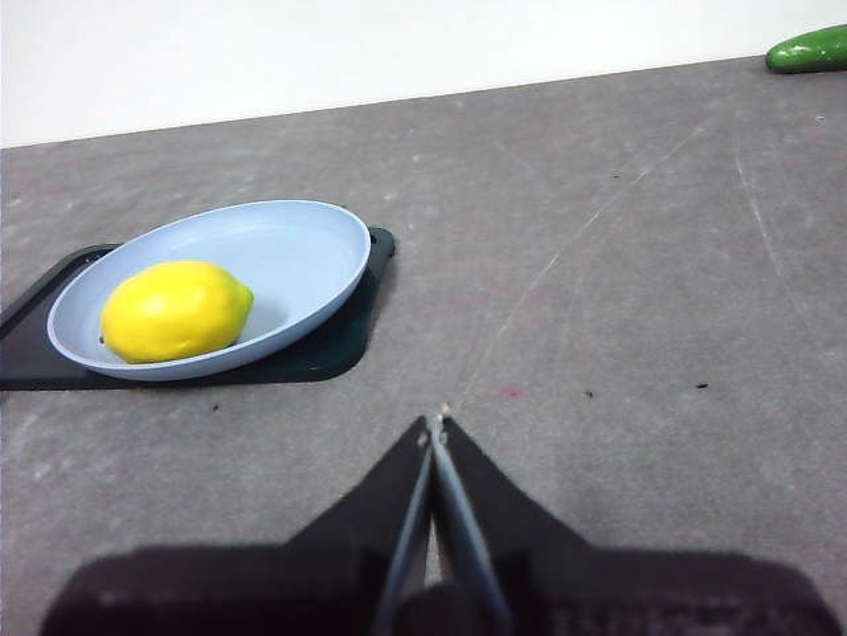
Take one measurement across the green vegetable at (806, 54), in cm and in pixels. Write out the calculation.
Real size ~ 4.1 cm
Edge pixels: (805, 34), (808, 72)
Apparent size = sqrt((808 - 805)**2 + (72 - 34)**2) = 38 px
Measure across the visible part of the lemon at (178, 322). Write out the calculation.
Real size ~ 5.5 cm
Edge pixels: (168, 261), (184, 356)
Apparent size = sqrt((184 - 168)**2 + (356 - 261)**2) = 96 px
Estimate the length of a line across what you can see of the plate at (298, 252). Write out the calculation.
Real size ~ 19.0 cm
Edge pixels: (54, 344), (370, 239)
Apparent size = sqrt((370 - 54)**2 + (344 - 239)**2) = 333 px
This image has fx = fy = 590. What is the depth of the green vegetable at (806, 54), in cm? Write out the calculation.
Depth = focal length * real size / apparent size = 590 * 4.1 / 38 = 63.7 cm
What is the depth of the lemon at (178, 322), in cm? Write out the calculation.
Depth = focal length * real size / apparent size = 590 * 5.5 / 96 = 33.8 cm
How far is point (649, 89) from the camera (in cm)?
65.2
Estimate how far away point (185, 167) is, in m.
0.650
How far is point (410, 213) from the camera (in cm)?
48.7
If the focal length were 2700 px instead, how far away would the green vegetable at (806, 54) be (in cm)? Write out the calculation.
Depth = focal length * real size / apparent size = 2700 * 4.1 / 38 = 291.3 cm
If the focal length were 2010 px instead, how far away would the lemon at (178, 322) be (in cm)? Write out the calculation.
Depth = focal length * real size / apparent size = 2010 * 5.5 / 96 = 115.2 cm
